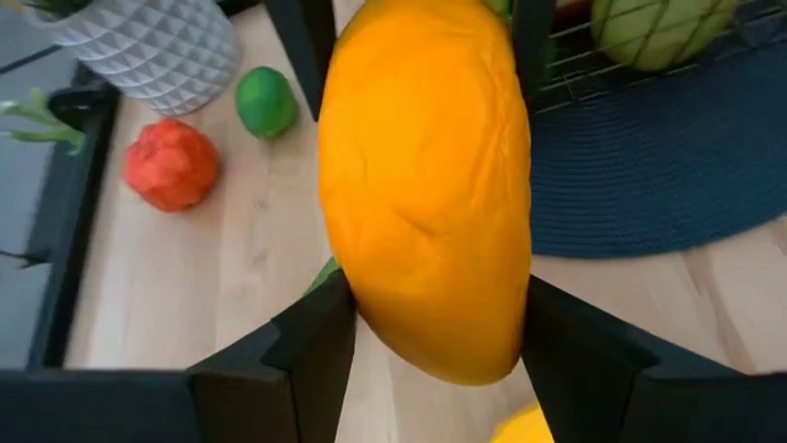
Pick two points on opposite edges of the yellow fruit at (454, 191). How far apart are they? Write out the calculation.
True size ≈ 4.8 cm
Edges: (320, 193), (529, 190)
Size in the image = √((529 − 320)² + (193 − 190)²) = 209 px
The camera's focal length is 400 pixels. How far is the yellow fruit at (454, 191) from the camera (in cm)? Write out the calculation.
Depth = focal length × true size / size in the image = 400 × 4.8 / 209 = 9.2 cm
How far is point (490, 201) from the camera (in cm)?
8.2
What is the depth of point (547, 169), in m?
0.274
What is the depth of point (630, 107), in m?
0.272
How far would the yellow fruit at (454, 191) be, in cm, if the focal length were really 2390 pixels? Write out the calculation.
Depth = focal length × true size / size in the image = 2390 × 4.8 / 209 = 54.9 cm
